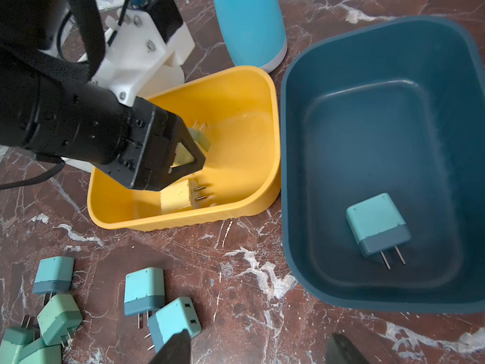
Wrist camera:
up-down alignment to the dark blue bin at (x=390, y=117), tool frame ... Up 5.7 centimetres
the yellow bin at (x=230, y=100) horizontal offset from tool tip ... Left 3.7 centimetres
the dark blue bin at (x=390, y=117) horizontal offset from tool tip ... Right 14.8 centimetres
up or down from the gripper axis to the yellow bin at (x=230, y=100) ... Up
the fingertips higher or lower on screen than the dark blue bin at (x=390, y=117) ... Lower
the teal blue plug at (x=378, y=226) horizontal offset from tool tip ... Right 10.9 centimetres
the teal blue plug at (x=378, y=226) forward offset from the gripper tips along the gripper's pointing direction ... 12.1 centimetres
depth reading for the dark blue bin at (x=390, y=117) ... 26.2 centimetres
